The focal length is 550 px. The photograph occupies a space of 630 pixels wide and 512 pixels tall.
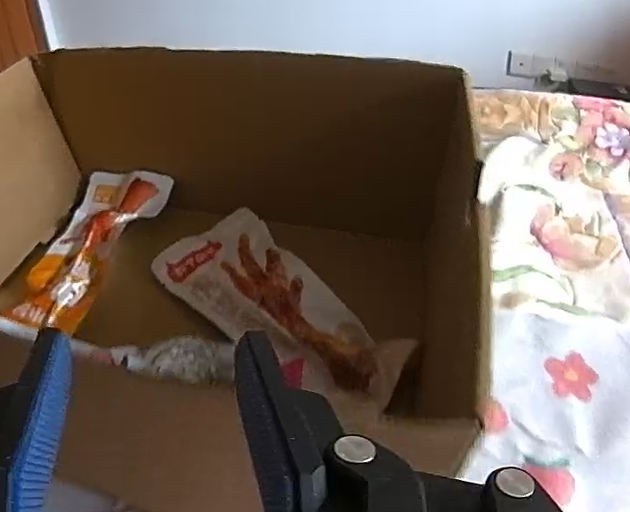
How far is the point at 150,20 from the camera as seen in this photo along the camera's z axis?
6.121 ft

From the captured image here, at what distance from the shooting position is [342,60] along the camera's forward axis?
0.308m

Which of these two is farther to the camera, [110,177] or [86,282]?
[110,177]

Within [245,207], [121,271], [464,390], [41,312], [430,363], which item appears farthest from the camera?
[245,207]

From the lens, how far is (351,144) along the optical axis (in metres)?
0.339

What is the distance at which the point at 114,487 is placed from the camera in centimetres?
21.0

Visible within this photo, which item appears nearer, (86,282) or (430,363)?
(430,363)

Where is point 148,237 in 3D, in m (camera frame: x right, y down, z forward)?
(-0.116, -0.013, 0.371)

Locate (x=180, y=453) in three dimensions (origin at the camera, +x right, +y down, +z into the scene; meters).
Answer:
(-0.040, 0.064, 0.165)

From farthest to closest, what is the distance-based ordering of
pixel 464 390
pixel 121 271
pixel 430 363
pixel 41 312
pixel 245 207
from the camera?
pixel 245 207 > pixel 121 271 > pixel 41 312 > pixel 430 363 > pixel 464 390

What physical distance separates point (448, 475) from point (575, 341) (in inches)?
8.08

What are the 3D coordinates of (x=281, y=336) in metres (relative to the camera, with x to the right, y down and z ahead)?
(-0.017, 0.042, 0.288)

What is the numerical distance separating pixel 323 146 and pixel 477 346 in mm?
222

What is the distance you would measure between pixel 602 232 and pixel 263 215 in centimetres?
64.4

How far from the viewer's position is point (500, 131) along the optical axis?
98.8cm

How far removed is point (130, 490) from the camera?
0.675 ft

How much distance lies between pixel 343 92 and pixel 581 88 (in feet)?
5.497

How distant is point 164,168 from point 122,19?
182.2 cm

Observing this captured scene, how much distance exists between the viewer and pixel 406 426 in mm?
127

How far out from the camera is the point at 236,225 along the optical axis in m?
0.356

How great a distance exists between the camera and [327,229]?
0.382 metres

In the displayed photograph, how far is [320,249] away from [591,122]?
87.5 cm
